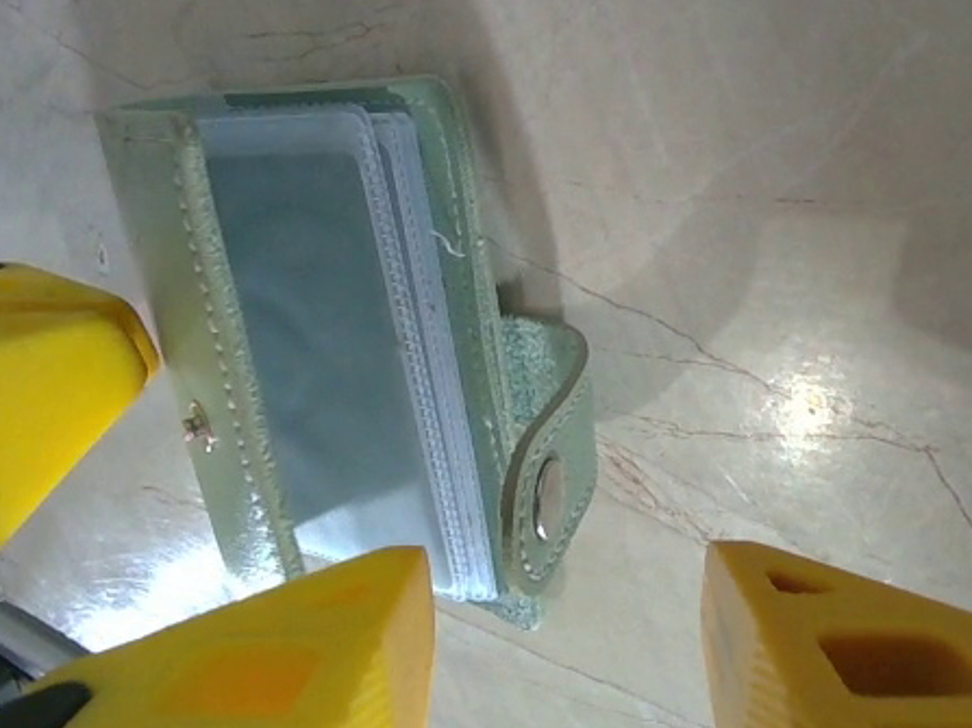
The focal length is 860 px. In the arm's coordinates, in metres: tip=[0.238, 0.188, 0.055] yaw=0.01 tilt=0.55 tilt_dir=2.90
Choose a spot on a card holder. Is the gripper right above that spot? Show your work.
Card holder: at (505, 431)
Going straight down, the gripper lands at: (719, 413)
Offset right in the picture: about -0.028 m
Offset up in the picture: about -0.003 m
Picture right, in the arm's axes = (cos(yaw), sin(yaw)) = (cos(0.01), sin(0.01)) = (1.000, 0.010)
Picture up, in the arm's axes = (-sin(yaw), cos(yaw)) = (-0.010, 1.000)
Move = offset right * picture right + offset up * picture up = -0.028 * (1.000, 0.010) + (-0.003) * (-0.010, 1.000) = (-0.028, -0.003) m
New position = tip + move = (0.238, 0.188) + (-0.028, -0.003) = (0.210, 0.185) m
Distance to move = sqrt((-0.028)^2 + (-0.003)^2) = 0.028 m
Lined up (within 0.02 m)? 0.028 >= 0.02, so no
